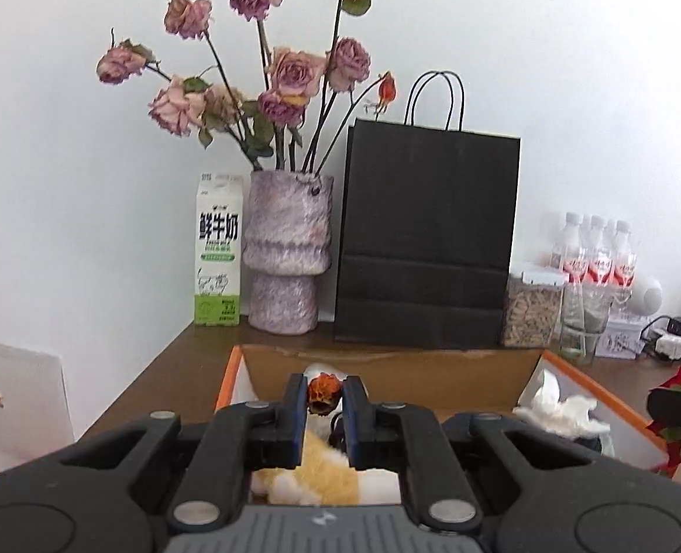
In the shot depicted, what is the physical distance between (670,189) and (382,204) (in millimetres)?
654

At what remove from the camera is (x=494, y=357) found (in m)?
0.442

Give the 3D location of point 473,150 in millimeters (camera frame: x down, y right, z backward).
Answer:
(-187, 198, -614)

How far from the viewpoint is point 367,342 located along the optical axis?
0.657 metres

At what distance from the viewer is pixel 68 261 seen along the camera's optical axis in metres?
0.755

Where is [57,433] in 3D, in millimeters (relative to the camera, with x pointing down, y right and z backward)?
(375, -669, -832)

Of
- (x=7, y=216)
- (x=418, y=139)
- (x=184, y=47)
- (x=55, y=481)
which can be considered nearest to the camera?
(x=55, y=481)

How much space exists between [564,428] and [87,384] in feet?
2.926

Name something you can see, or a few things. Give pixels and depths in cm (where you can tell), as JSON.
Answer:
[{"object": "black paper bag", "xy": [426, 237], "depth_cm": 63.6}, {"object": "milk carton", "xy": [219, 249], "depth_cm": 65.1}, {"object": "small dried orange-red rosebud", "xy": [322, 394]}]

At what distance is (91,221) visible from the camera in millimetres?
740

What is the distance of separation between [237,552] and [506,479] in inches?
1.90

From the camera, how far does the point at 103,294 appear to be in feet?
2.519

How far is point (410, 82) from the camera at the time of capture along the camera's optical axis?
693 mm

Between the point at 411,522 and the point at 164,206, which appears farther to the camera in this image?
the point at 164,206

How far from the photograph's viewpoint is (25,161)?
71.4 centimetres

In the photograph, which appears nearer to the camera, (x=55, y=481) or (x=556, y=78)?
(x=55, y=481)

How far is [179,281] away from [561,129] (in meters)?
0.761

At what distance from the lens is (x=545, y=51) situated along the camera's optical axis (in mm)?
677
